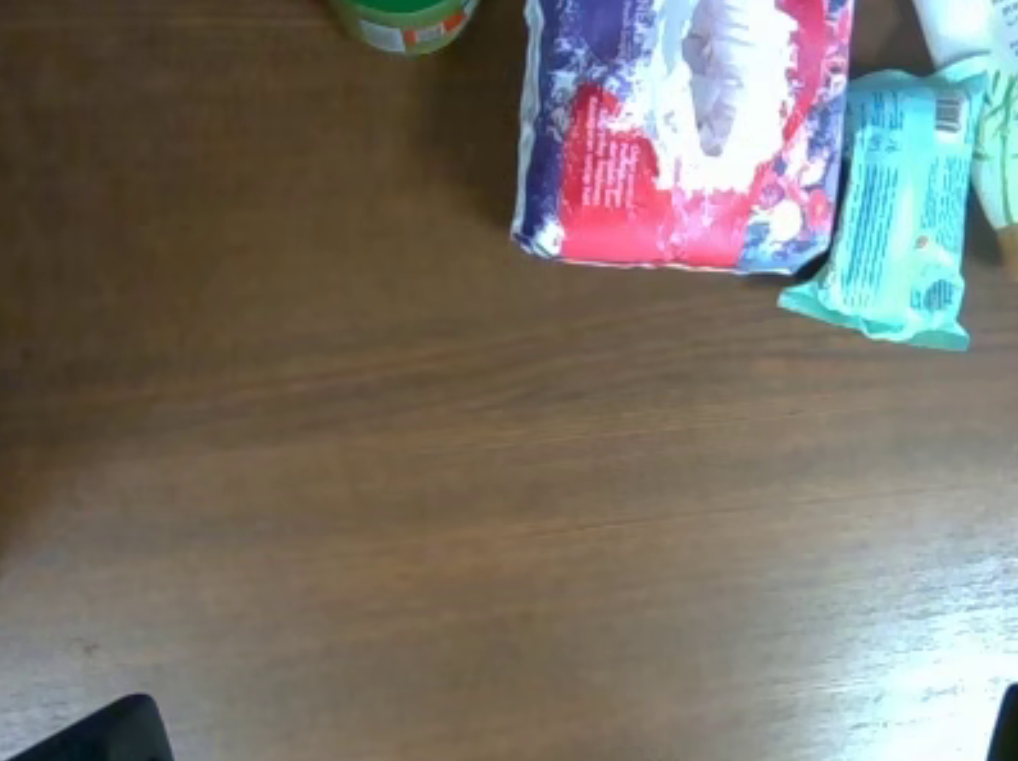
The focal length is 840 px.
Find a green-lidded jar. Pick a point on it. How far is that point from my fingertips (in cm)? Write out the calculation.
Where the fingertips would meet: pixel (581, 737), depth ≈ 9.5 cm
Green-lidded jar: pixel (406, 16), depth ≈ 29.4 cm
Forward = object depth - fingertip depth = 29.4 - 9.5 = 19.9 cm
Right of the fingertips ≈ -6.4 cm
Down from the fingertips ≈ -18.5 cm
Distance = √(forward² + right² + down²) = √(19.9² + (-6.4)² + (-18.5)²) = 27.9 cm
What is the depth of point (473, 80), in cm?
36.1
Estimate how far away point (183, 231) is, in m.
0.36
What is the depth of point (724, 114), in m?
0.31
